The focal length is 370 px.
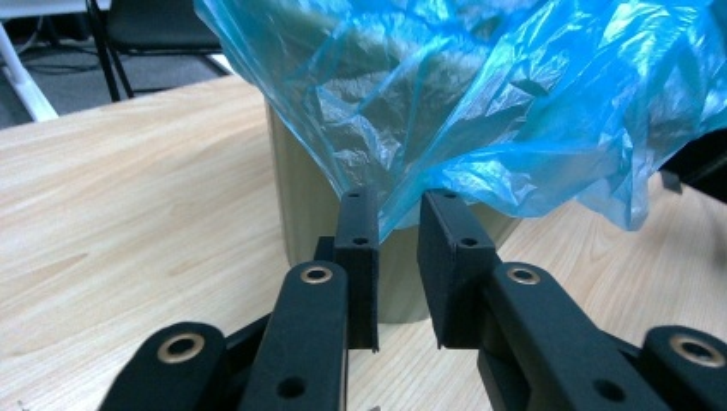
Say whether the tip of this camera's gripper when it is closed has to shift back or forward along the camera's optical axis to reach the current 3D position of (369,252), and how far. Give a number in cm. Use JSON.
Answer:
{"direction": "back", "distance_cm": 3.7}

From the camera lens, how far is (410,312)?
25.6 centimetres

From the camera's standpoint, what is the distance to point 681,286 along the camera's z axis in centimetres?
33.6

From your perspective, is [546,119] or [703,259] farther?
[703,259]

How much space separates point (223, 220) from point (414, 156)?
234 mm

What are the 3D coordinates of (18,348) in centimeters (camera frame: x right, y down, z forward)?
(-20.4, 8.4, 21.9)

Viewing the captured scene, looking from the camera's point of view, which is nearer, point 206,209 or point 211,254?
point 211,254

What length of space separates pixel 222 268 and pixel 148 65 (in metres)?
1.719

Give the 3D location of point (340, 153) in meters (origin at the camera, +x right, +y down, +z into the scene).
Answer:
(-0.008, -0.018, 0.127)

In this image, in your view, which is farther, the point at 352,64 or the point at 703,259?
the point at 703,259

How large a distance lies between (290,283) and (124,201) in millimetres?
308

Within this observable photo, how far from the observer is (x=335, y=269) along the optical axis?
73mm

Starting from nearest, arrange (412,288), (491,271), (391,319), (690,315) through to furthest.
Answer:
(491,271) → (412,288) → (391,319) → (690,315)

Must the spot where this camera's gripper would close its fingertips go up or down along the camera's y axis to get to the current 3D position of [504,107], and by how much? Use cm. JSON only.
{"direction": "up", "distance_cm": 4.2}

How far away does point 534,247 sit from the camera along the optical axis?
346mm

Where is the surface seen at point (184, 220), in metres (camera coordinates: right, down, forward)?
(-0.149, 0.012, 0.308)

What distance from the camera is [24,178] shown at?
0.313m

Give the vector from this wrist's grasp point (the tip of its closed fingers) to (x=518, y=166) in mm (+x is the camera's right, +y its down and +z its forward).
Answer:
(45, -21, 16)

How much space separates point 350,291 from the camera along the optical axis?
78mm

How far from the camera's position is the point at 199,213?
1.034ft

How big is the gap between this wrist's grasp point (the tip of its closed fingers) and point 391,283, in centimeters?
12.4

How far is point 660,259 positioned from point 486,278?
387 millimetres

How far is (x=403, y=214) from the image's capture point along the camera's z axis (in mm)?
122

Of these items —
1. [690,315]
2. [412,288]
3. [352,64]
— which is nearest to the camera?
[352,64]

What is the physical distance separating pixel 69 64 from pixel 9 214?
1754mm

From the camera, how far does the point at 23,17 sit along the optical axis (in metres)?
1.497
